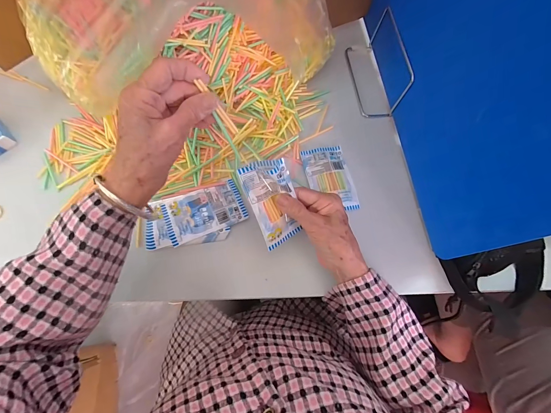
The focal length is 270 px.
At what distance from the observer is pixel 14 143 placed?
1.358 feet

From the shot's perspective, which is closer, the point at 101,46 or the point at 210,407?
the point at 210,407

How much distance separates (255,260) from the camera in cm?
37.5

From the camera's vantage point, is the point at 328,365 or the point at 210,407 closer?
the point at 210,407

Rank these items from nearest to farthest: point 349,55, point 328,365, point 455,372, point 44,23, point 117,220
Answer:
point 117,220
point 328,365
point 44,23
point 349,55
point 455,372

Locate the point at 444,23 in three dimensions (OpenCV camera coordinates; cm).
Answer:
(21.3, -23.1, 34.5)

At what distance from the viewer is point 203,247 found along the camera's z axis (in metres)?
0.370

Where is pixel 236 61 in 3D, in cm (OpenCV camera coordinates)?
(-6.0, -22.5, 42.6)

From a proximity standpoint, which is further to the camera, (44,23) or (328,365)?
(44,23)

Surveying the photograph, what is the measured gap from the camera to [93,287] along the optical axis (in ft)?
0.812

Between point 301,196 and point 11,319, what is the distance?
283mm

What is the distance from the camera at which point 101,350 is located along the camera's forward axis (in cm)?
71.0

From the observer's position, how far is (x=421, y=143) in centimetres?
41.2

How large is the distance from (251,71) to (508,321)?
480mm

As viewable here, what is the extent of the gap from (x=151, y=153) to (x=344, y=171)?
272 mm

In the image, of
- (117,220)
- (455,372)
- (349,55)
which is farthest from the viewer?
(455,372)

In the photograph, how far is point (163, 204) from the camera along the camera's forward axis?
1.247ft

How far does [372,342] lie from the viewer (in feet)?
1.010

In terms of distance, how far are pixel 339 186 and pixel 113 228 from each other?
0.287 metres

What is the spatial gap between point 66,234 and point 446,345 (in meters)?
1.048

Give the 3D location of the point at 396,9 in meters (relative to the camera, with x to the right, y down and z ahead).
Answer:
(0.180, -0.292, 0.407)

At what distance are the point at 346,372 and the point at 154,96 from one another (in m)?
0.338

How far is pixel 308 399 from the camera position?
0.230 m
